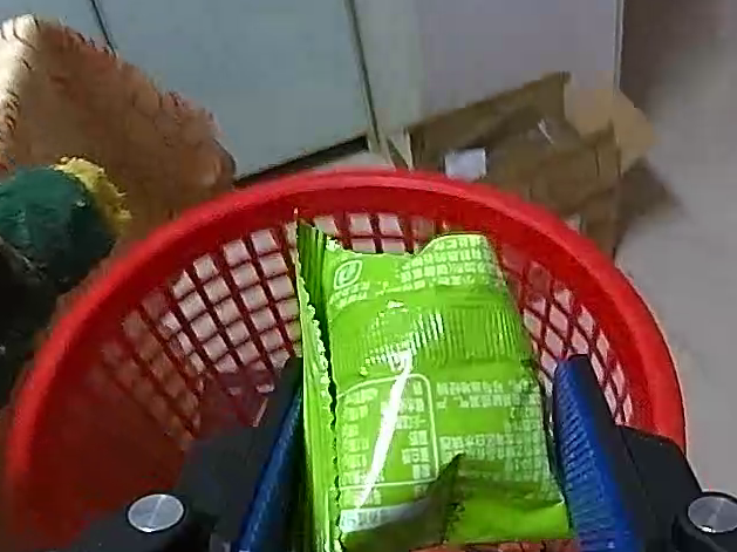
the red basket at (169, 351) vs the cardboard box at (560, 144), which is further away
The cardboard box

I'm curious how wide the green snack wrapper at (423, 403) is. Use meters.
0.034 meters

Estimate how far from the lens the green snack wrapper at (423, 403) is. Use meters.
0.098 meters

